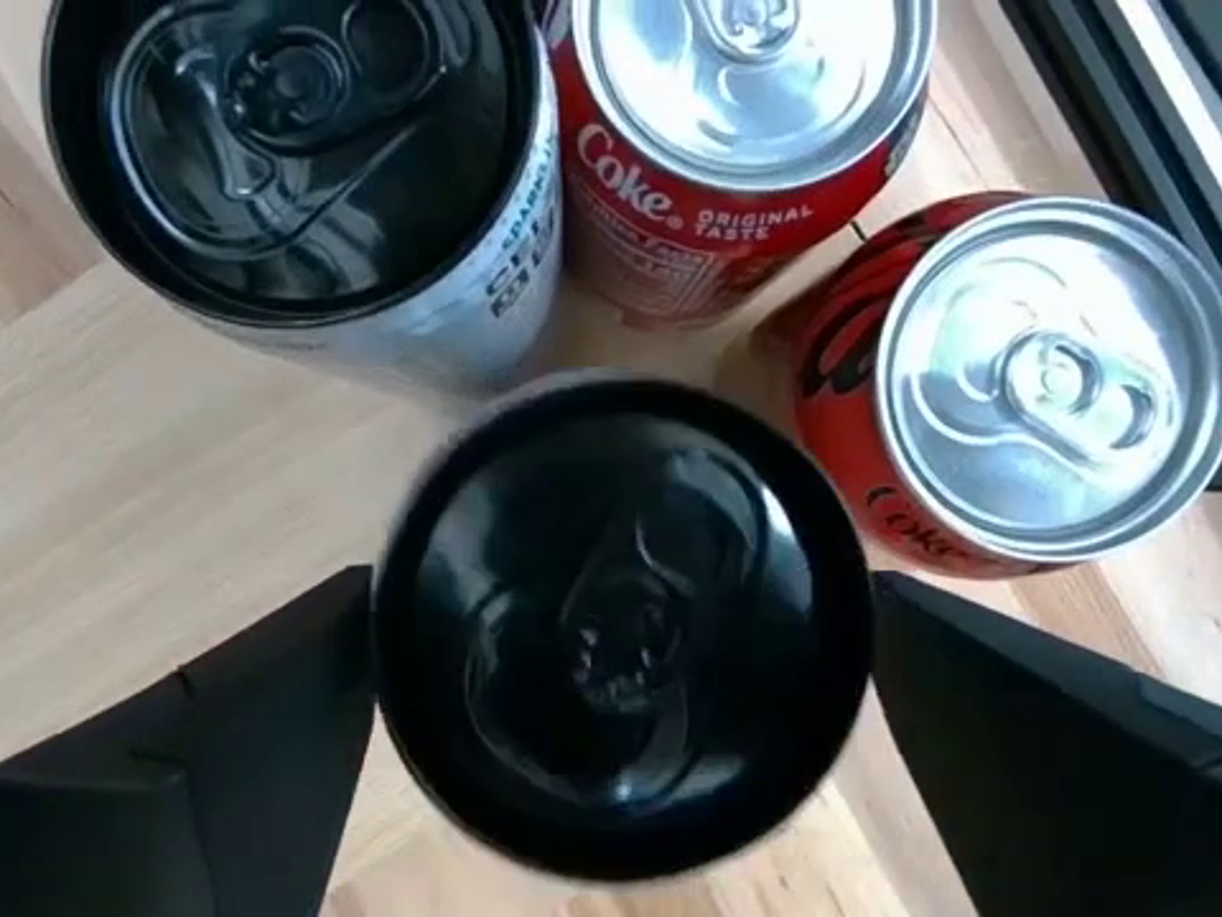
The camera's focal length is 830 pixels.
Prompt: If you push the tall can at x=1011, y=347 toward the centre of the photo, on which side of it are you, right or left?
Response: right

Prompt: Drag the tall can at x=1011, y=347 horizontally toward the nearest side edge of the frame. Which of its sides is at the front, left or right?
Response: right

